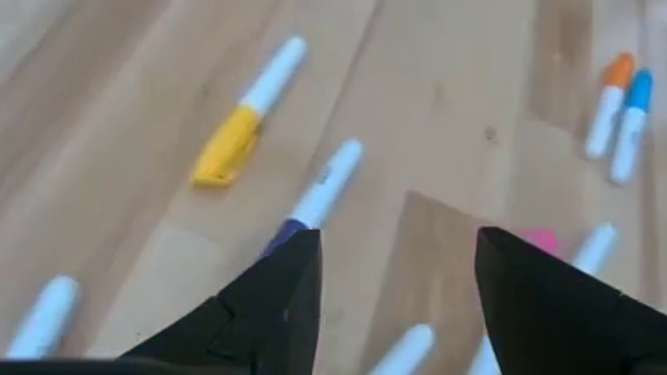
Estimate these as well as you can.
Question: Would the orange-capped marker near column 621, row 68 take up more of the picture if it were relocated to the white marker near column 45, row 324's position?
Answer: Yes

Question: Starting from the middle of the photo, should the arm slide left or right to touch the white marker near column 45, row 324?
Answer: Left

Question: Should the photographer's focus distance for the orange-capped marker near column 621, row 68 be set nearer or farther compared with that for the white marker near column 45, row 324?
Answer: Farther

Question: For a person facing the camera, which one is on their left, the white marker near column 45, row 324 or the yellow-ended marker near column 231, row 142?
Answer: The yellow-ended marker

Question: Scanning the photo from left to right, which object comes up first: the yellow-ended marker near column 231, row 142 or the orange-capped marker near column 621, row 68?
Answer: The yellow-ended marker

Question: Does a band rising from the image's bottom edge touch the white marker near column 45, row 324 before it touches the yellow-ended marker near column 231, row 142?
Answer: Yes

